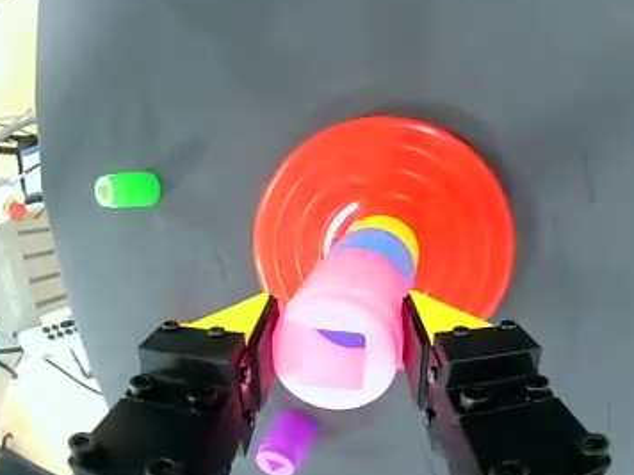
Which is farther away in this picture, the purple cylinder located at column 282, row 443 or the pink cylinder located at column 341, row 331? purple cylinder
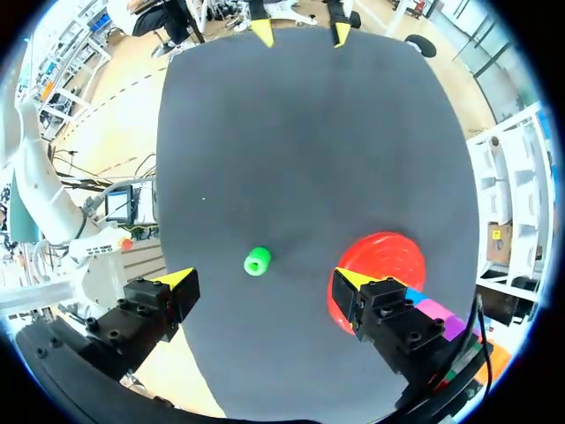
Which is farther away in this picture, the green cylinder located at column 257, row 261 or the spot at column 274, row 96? spot at column 274, row 96
